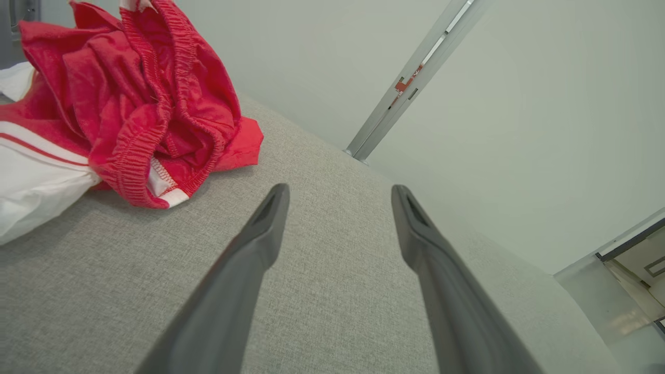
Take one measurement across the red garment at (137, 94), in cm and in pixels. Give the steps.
Real size ≈ 12.8 cm
Opposite edges: (91, 167), (186, 18)
Apparent size = √((186 − 91)² + (167 − 18)²) = 177 px
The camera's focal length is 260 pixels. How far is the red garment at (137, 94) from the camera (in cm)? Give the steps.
Distance = focal length × real size / apparent size = 260 × 12.8 / 177 = 18.8 cm
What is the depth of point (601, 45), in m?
0.582
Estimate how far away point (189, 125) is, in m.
0.206
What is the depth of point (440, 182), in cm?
82.3
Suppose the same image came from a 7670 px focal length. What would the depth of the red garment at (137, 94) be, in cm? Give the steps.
Distance = focal length × real size / apparent size = 7670 × 12.8 / 177 = 554.7 cm
